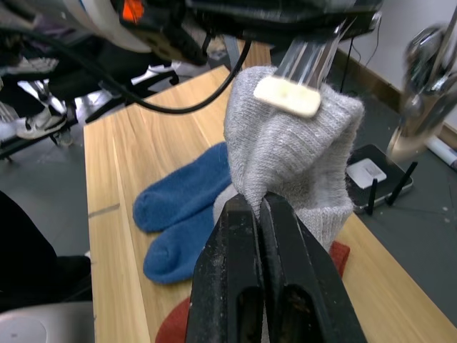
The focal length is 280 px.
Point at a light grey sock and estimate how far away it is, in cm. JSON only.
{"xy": [293, 156], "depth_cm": 8.8}
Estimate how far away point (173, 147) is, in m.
0.431
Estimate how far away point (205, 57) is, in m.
0.158
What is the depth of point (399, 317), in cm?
23.5
